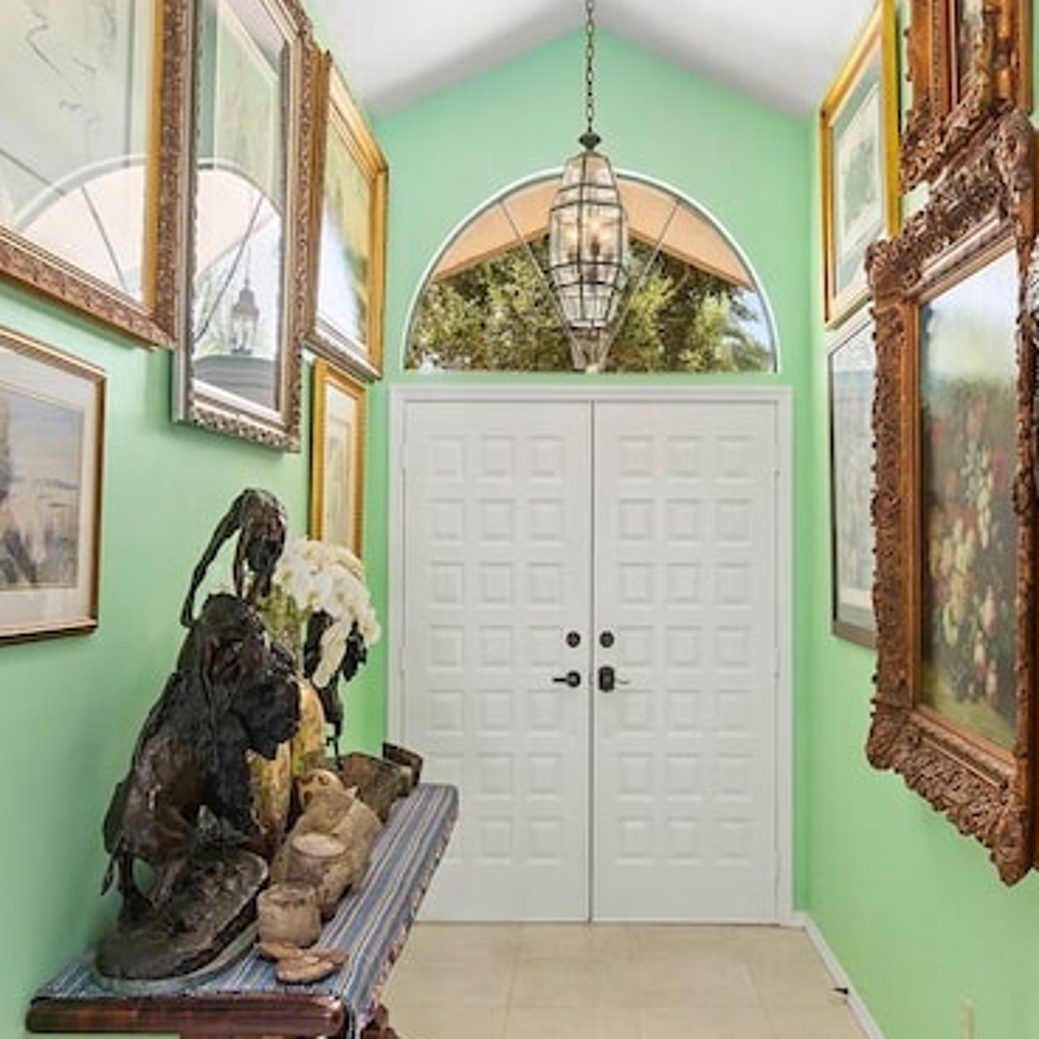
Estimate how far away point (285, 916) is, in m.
1.994
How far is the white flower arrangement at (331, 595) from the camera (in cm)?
265.2
